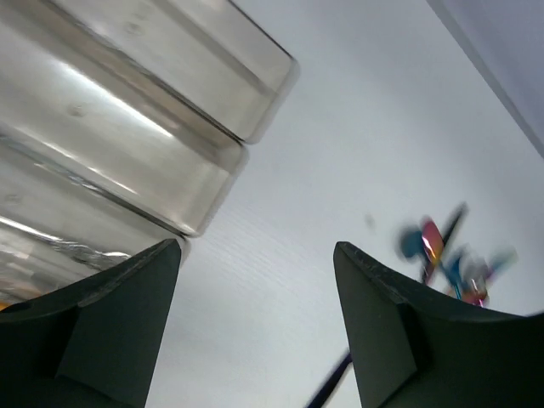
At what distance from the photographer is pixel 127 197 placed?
0.868 ft

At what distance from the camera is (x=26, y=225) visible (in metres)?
0.24

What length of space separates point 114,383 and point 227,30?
28.2 centimetres

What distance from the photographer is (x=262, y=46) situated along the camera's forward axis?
30.0cm

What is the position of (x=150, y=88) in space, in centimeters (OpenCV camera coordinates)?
(-9.5, -9.6, 26.4)

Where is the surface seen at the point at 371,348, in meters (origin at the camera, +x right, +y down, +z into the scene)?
(0.030, 0.041, 0.097)

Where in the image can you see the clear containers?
[144, 127]

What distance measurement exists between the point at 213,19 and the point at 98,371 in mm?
282

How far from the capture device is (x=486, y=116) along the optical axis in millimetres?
443

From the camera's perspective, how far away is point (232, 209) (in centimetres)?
30.4

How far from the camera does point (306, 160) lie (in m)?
0.33

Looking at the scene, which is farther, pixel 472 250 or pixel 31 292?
pixel 472 250

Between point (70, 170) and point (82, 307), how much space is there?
208 millimetres

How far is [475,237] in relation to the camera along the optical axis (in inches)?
17.99

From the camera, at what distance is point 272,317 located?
1.092ft

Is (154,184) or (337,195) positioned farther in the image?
(337,195)

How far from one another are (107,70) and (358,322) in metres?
0.25

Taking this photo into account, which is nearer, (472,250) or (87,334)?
(87,334)
